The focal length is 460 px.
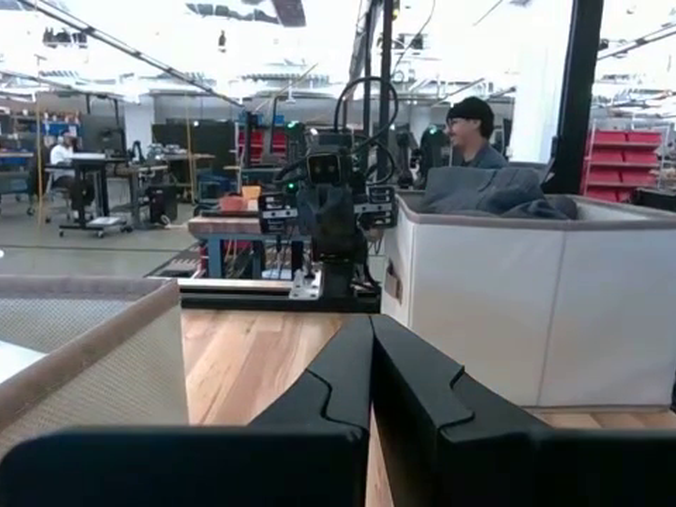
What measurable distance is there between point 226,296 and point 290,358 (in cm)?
26.3

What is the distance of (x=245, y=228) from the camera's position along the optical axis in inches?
75.30

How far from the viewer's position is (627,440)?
35mm

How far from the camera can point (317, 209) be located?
0.586 meters

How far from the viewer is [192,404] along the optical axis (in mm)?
495

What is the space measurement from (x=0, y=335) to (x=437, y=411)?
231 mm

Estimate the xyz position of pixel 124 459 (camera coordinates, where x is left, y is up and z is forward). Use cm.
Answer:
(1.6, -1.5, 3.3)

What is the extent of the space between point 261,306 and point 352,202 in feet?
0.990

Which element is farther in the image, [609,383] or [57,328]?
[609,383]

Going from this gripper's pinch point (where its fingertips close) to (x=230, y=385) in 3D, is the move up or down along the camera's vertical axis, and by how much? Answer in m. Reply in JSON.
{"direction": "down", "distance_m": 0.138}

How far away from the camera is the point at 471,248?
44.9 cm

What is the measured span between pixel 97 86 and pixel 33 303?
20.111 feet

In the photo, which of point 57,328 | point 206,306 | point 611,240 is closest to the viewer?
point 57,328

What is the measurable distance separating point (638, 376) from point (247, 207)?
191.1 centimetres

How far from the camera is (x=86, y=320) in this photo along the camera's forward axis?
0.696 feet

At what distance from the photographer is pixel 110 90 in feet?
17.566

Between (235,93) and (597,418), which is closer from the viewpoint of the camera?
(597,418)

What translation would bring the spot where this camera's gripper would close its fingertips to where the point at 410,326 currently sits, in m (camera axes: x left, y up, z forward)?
(-0.066, -0.056, 0.366)

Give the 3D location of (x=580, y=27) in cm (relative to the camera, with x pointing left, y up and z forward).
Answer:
(-36.1, 33.6, 67.9)

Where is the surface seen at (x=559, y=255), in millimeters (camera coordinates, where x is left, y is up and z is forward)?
(-218, -2, 449)

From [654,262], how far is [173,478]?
0.537 m

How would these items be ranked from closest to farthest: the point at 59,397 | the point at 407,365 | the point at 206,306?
the point at 407,365 < the point at 59,397 < the point at 206,306

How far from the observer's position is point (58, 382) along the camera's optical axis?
0.483ft

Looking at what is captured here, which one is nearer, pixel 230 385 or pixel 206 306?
pixel 230 385

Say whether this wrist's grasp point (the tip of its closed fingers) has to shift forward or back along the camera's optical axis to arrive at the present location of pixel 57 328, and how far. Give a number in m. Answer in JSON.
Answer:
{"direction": "forward", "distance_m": 0.103}

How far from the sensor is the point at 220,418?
0.472 metres

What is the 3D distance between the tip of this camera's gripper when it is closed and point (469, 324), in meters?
0.384
